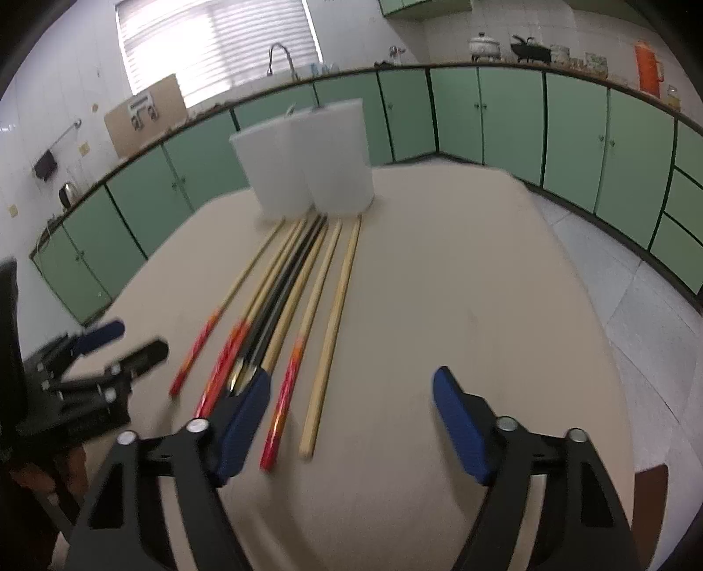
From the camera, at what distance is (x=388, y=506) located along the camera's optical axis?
0.302 ft

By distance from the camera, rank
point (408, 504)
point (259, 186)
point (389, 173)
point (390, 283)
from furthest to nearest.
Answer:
point (389, 173), point (259, 186), point (390, 283), point (408, 504)

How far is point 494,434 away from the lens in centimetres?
6.7

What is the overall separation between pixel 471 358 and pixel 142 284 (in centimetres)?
40.4

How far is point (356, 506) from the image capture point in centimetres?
9.5

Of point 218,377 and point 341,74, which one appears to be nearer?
point 218,377

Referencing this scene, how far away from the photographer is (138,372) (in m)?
0.12

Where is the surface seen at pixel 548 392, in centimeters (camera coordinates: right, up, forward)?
(10.4, -5.0, 10.9)

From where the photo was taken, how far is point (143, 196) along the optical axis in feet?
3.65

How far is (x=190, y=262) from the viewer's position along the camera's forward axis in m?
0.30

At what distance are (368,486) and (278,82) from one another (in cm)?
222.2

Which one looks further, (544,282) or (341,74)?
(341,74)

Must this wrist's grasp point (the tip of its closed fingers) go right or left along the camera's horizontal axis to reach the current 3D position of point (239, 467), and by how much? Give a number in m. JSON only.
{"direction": "left", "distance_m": 0.036}

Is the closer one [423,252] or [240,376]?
[240,376]

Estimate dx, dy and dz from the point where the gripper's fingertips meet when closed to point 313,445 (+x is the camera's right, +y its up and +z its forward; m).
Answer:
(-0.020, -0.037, -0.008)

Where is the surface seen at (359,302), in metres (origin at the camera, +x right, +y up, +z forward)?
(0.005, -0.002, 0.187)

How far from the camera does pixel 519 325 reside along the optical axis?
0.470ft

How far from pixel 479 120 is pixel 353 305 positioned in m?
1.75

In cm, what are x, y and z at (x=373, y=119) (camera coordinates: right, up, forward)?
(13.8, 115.0, 144.6)

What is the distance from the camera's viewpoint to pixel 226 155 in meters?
1.23

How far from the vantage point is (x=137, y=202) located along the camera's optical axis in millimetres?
1112

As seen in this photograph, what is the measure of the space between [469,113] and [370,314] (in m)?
1.81

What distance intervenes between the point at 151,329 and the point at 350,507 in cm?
24.7

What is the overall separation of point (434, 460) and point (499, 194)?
0.29m

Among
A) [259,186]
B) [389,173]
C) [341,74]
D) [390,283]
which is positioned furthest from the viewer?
[341,74]

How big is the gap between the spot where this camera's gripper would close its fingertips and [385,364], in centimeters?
2.5

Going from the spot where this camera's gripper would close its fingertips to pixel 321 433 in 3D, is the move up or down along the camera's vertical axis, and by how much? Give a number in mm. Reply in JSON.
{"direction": "down", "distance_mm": 32}
